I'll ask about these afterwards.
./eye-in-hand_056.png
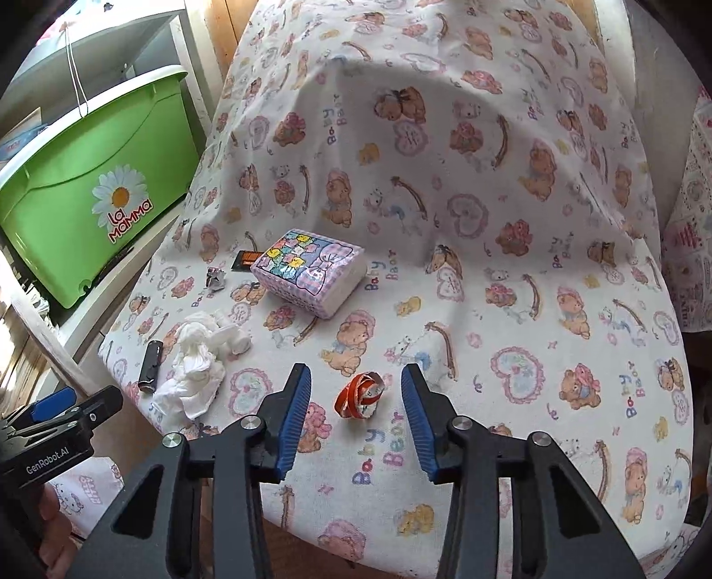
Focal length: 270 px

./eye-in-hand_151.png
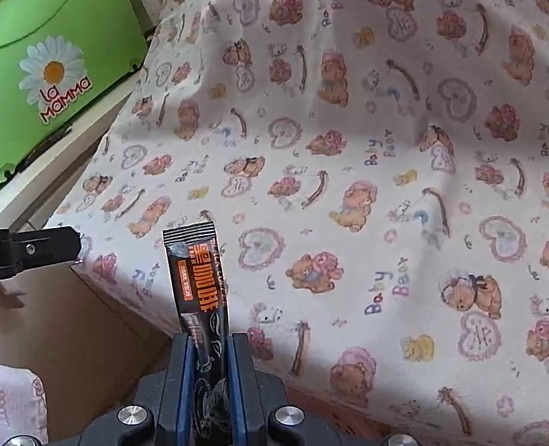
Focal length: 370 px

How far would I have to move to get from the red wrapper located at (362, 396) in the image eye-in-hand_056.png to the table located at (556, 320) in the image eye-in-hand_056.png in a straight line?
Close to 0.137 meters.
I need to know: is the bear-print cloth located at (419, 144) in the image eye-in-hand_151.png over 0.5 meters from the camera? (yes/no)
No.
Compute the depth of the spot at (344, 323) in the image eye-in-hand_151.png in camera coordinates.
Estimated at 0.191 meters.
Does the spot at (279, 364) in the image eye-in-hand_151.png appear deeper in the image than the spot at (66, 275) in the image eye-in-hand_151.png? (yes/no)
No.
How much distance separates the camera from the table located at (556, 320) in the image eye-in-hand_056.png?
I'd say 0.147 meters.
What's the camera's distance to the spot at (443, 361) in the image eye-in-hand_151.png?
About 0.162 meters from the camera.
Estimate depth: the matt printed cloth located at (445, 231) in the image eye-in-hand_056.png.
Approximately 0.197 meters.
